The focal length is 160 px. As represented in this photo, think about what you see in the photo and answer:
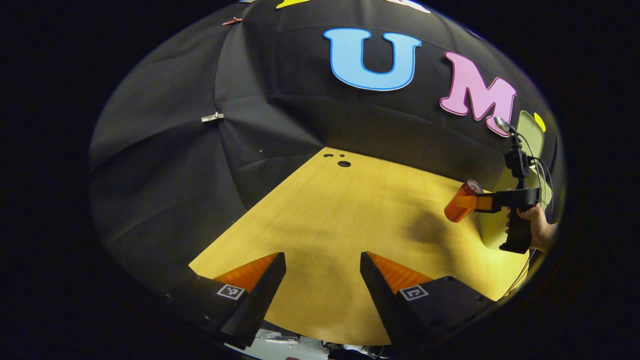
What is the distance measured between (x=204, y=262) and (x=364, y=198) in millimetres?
468

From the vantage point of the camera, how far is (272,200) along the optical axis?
436 millimetres

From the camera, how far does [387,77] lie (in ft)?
1.275

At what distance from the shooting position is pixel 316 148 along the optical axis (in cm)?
76.0

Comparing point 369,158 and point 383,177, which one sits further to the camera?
point 369,158

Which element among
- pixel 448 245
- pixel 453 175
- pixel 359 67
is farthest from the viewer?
pixel 453 175

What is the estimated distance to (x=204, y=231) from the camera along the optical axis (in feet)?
1.865

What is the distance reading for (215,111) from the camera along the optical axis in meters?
0.487

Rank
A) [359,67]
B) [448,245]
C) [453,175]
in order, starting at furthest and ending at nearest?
1. [453,175]
2. [359,67]
3. [448,245]

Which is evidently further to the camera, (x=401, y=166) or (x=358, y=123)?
(x=401, y=166)

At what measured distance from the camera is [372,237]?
34.4 cm

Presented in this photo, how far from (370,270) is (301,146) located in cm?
70.8

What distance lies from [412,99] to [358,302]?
25.98 inches

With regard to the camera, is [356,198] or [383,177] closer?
[356,198]

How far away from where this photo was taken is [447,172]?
1.791 ft

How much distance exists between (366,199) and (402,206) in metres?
0.117

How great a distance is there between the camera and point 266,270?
0.351 ft

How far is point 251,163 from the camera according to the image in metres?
0.702

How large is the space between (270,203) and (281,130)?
429mm

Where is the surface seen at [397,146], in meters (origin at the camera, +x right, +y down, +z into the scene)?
(0.318, -0.181, 0.585)

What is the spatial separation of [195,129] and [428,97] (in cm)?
85.7

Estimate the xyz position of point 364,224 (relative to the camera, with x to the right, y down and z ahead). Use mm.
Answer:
(111, 111, 379)

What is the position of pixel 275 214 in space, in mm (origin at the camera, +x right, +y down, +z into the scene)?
(-115, 84, 393)
